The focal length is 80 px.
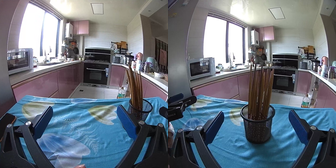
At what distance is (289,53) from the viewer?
2372mm

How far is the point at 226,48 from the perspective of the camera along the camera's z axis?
5.823 ft

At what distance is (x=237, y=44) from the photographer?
7.036ft

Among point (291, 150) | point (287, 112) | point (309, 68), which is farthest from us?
point (309, 68)

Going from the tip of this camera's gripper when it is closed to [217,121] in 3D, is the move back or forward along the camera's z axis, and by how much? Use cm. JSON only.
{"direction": "back", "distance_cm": 4.2}

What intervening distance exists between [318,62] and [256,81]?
6.301 feet

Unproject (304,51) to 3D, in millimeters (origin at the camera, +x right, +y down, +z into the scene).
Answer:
(1688, -1110, 2028)

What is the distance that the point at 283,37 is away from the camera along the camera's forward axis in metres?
2.310

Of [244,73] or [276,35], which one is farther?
[276,35]

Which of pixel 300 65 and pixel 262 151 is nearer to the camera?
pixel 262 151

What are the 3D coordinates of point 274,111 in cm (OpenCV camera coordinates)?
(5.7, 6.8, 18.5)

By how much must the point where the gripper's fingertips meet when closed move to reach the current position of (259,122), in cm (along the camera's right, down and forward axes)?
(0.8, 3.5, 2.7)

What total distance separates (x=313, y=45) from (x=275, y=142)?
2.971 metres

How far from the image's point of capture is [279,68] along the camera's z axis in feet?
7.150

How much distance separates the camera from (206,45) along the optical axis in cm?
127.0

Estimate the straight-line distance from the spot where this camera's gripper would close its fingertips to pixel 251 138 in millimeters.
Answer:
115

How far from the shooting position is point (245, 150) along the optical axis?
0.522ft

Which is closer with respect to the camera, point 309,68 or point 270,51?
point 309,68

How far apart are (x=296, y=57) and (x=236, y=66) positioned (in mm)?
1879

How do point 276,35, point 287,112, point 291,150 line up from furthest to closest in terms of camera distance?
point 276,35 > point 287,112 > point 291,150

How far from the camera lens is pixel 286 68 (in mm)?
2061

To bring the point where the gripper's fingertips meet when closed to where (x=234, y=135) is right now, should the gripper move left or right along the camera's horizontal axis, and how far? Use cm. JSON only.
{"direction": "left", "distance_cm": 6.7}

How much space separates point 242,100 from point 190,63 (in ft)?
3.397

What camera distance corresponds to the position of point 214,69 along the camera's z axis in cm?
104.6

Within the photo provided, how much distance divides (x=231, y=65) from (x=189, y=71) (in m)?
1.077

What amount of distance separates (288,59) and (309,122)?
98.62 inches

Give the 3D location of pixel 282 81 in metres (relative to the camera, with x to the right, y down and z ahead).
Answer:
(0.889, -0.083, 2.243)
